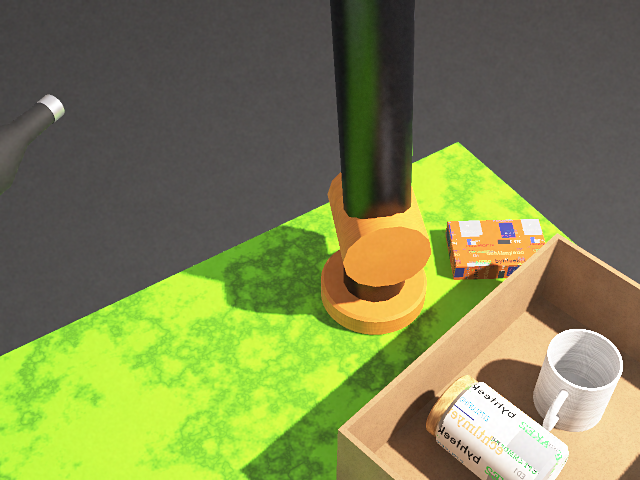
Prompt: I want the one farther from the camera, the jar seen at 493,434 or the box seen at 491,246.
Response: the box

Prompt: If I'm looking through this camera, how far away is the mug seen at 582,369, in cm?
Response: roughly 108.3 centimeters

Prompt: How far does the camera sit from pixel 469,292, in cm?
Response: roughly 119.4 centimeters

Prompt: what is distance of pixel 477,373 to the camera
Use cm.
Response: roughly 110.2 centimeters

